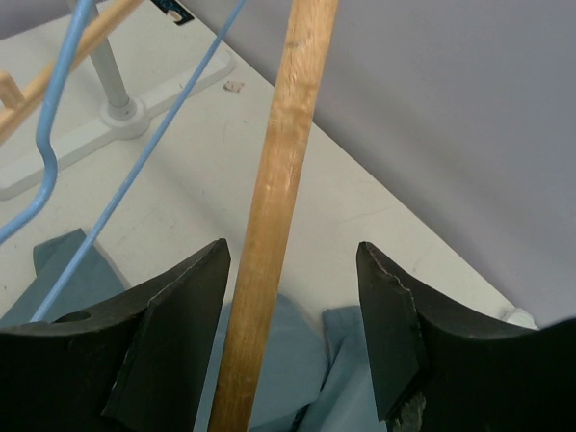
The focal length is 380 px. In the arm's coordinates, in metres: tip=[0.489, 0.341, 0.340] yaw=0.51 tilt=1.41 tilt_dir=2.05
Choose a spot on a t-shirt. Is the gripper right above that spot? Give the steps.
T-shirt: at (290, 356)
Spot straight below the gripper: (252, 360)
Gap right in the picture: about 0.036 m
Gap up in the picture: about -0.001 m
Picture right, in the arm's axes = (cos(yaw), sin(yaw)) = (cos(0.51), sin(0.51)) = (0.873, 0.488)
Picture up, in the arm's axes = (-sin(yaw), cos(yaw)) = (-0.488, 0.873)
Move = gap right * picture right + gap up * picture up = 0.036 * (0.873, 0.488) + (-0.001) * (-0.488, 0.873) = (0.032, 0.017) m
Goal = tip + move = (0.489, 0.341) + (0.032, 0.017) = (0.521, 0.358) m
Length of the move = sqrt(0.032^2 + 0.017^2) = 0.036 m
Lined up (within 0.02 m)? 0.036 >= 0.02, so no
